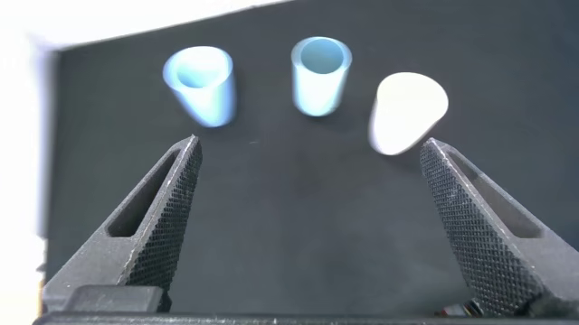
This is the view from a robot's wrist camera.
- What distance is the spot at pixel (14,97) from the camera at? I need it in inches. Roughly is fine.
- roughly 17 in
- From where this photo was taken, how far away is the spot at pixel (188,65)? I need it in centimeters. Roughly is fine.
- roughly 41 cm
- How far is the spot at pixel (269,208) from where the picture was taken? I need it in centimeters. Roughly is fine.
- roughly 40 cm
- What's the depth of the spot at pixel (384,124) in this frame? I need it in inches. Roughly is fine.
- roughly 15 in
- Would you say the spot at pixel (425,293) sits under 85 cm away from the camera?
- yes
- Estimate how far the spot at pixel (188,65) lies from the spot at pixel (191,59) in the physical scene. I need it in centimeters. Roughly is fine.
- roughly 1 cm
